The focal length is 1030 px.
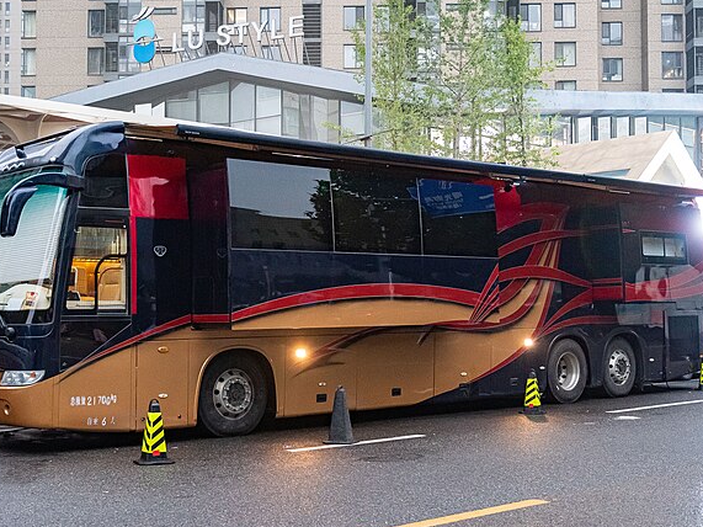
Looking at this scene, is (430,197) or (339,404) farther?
(430,197)

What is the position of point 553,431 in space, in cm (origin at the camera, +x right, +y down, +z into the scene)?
(243, 203, 1249)

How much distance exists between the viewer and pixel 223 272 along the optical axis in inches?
445

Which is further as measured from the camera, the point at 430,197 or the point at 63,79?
the point at 63,79

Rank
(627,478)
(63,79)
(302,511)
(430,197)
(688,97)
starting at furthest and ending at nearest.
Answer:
(63,79) > (688,97) > (430,197) > (627,478) > (302,511)

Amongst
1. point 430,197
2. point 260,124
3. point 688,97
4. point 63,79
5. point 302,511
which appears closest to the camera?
point 302,511

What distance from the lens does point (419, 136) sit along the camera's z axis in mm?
30914

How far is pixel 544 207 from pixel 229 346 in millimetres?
6044

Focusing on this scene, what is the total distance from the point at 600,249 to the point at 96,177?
877 cm

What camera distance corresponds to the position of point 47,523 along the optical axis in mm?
7206

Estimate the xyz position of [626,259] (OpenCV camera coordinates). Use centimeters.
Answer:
(444, -7, 1683)

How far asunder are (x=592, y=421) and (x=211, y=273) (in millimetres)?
5492

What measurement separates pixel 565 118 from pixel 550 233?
35.6 meters

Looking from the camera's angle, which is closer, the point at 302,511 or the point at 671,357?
the point at 302,511

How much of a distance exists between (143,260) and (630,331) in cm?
904

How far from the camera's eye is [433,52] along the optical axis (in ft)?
111

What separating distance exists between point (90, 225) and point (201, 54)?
55.6 meters

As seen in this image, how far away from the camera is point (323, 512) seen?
24.9 feet

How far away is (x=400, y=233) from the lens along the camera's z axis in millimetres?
13118

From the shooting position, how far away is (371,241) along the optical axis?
41.9 feet

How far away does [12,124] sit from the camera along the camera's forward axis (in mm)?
20118

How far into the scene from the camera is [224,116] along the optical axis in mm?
41834

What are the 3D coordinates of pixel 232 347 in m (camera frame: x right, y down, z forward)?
(-1.37, 0.97, 11.77)
